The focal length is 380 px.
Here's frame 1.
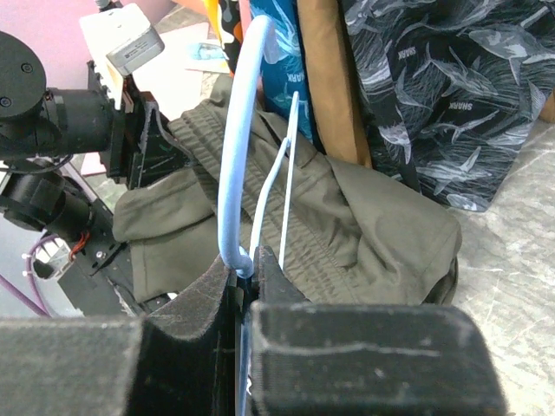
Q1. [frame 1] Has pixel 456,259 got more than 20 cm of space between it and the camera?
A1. Yes.

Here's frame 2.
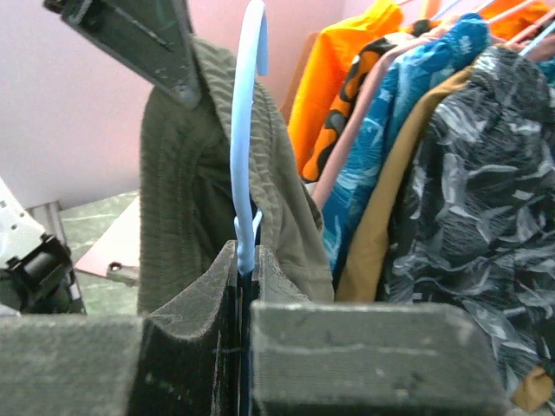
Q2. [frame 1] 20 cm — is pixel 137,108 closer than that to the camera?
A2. No.

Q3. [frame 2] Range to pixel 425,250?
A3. Depth: 43.0 cm.

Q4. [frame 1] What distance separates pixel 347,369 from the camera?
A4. Estimated at 3.1 cm.

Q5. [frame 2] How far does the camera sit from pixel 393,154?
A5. Depth: 36.9 cm.

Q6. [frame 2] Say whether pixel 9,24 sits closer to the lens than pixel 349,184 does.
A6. No.

